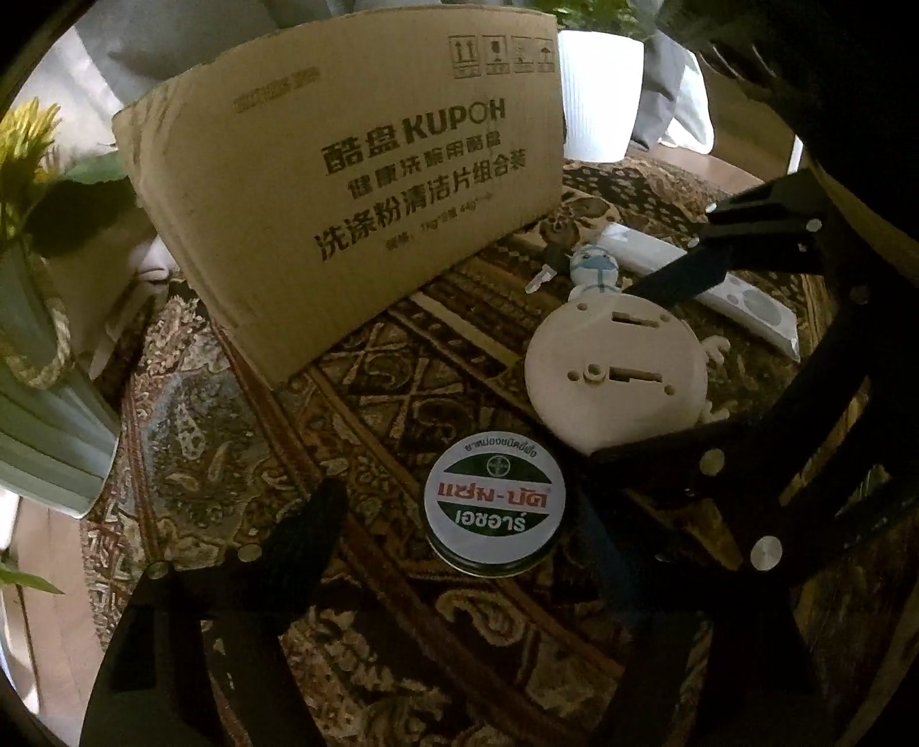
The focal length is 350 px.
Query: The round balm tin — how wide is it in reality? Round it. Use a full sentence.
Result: The estimated width of the round balm tin is 0.04 m.
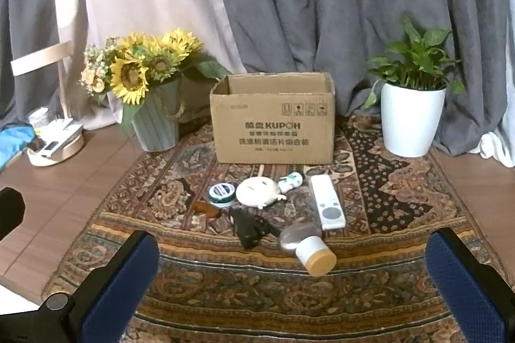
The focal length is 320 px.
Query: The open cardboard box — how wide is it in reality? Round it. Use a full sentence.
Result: The estimated width of the open cardboard box is 0.23 m.
